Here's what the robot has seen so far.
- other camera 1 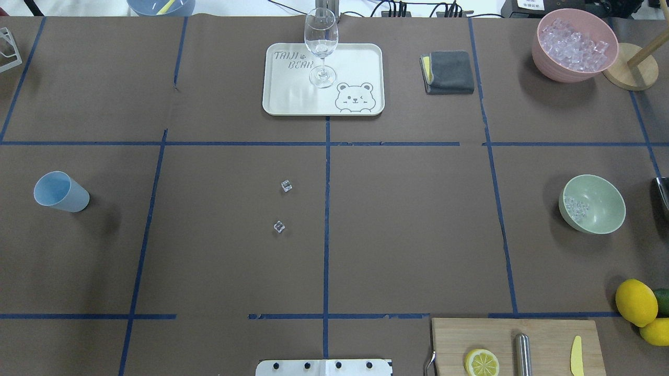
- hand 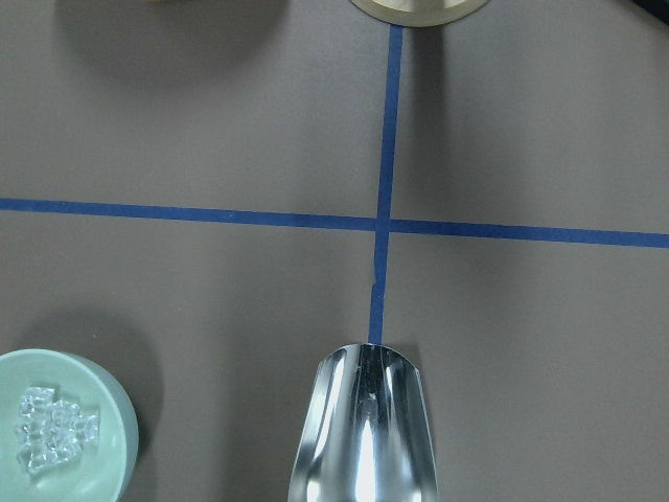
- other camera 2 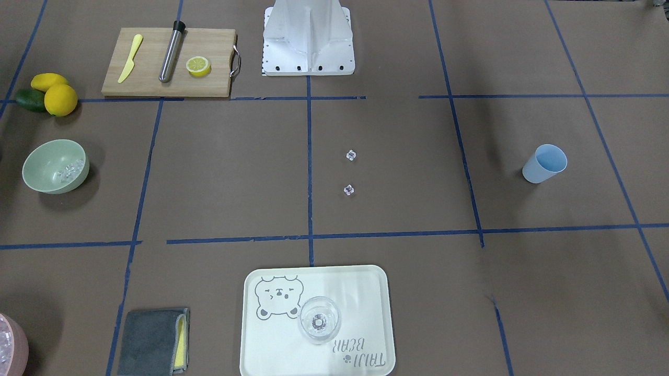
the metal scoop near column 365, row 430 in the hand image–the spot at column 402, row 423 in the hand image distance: 2.6 centimeters
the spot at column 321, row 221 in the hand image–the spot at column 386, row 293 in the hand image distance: 7.4 centimeters
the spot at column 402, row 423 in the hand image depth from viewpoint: 33.4 centimeters
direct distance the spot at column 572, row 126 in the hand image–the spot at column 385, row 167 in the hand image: 14.2 centimeters
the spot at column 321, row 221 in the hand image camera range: 37.3 centimeters
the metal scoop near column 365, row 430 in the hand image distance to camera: 33.2 centimeters
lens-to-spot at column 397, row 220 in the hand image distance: 36.7 centimeters
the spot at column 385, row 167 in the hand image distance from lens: 37.1 centimeters
